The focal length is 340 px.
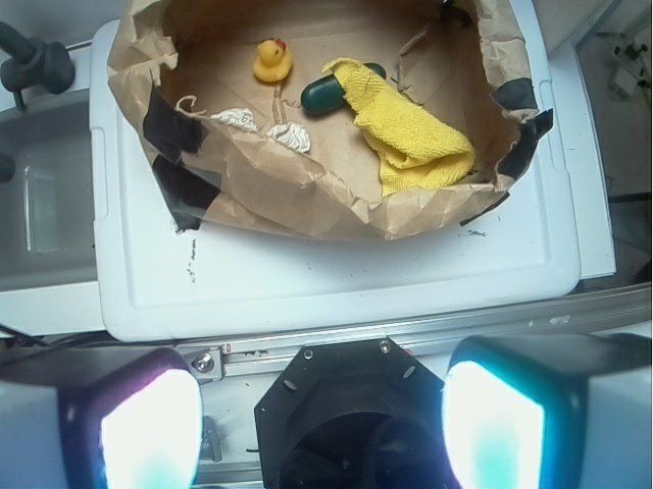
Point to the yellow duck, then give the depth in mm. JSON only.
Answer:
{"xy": [272, 61], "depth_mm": 265}

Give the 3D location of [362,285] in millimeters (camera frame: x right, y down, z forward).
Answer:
(44, 31, 285)

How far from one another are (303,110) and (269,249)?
0.398ft

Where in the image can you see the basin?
[53, 194]

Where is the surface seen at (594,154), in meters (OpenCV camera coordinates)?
(0.256, -0.086, 0.282)

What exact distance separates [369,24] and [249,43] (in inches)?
4.19

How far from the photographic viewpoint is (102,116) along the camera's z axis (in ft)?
0.970

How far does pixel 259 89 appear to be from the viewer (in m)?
0.284

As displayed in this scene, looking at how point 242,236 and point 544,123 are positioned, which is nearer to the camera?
point 544,123

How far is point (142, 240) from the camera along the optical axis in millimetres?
292

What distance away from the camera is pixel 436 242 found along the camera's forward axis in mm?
284

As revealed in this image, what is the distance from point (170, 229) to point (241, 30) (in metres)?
0.185

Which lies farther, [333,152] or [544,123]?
[333,152]

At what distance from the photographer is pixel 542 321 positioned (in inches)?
11.15

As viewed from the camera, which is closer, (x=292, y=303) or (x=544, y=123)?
(x=544, y=123)

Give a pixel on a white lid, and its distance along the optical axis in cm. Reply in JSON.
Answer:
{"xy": [337, 275], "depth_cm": 28.5}

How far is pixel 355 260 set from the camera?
0.285m

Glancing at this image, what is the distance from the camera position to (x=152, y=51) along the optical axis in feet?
0.605

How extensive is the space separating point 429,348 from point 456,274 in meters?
0.068

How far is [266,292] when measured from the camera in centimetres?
28.7
